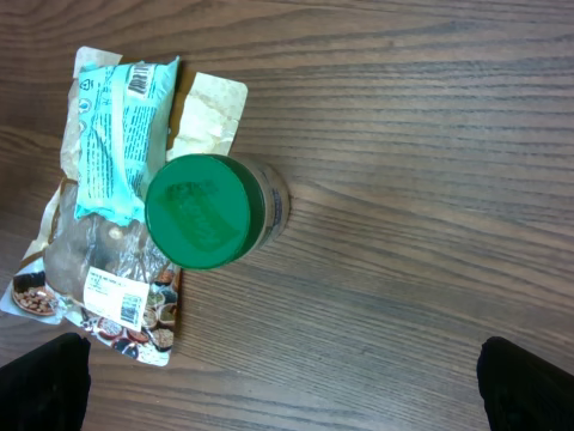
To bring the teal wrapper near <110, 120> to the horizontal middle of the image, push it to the right.
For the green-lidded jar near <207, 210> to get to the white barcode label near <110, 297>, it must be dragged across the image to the left.
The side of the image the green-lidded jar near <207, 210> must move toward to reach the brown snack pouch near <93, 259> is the left.
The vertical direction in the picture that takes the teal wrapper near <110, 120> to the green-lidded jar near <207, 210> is down.
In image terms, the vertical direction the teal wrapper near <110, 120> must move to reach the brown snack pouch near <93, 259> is down.
